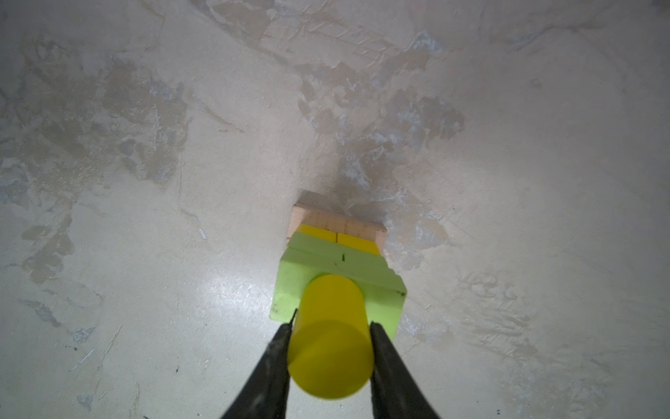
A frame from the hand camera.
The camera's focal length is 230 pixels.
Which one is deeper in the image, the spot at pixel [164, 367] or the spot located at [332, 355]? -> The spot at pixel [164, 367]
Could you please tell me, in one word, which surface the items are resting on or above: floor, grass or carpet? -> Floor
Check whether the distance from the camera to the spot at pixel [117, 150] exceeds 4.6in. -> Yes
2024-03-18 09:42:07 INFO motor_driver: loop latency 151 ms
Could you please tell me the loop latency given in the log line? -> 151 ms
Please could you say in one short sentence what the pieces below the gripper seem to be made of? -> They seem to be made of painted wood, though plastic is possible.
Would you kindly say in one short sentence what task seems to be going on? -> The gripper seems to be stacking blocks, or taking them off a stack.
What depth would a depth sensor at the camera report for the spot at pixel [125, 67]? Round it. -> 7in
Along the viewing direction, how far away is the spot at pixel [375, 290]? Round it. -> 4in
